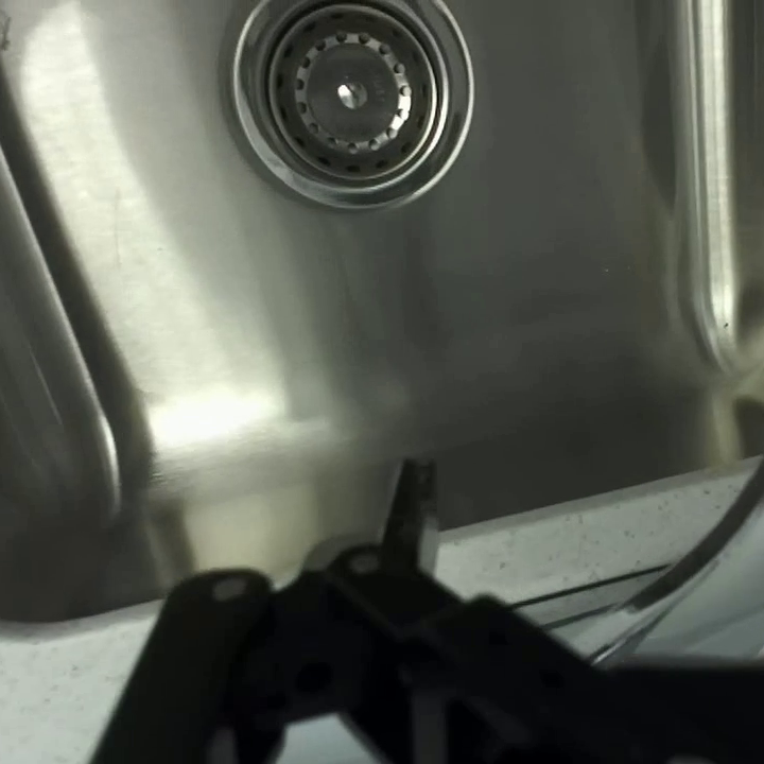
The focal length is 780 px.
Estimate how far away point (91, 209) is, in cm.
38.0
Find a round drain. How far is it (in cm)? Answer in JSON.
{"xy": [348, 72], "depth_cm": 40.0}
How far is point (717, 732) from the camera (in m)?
0.085
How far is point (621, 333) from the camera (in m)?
0.458
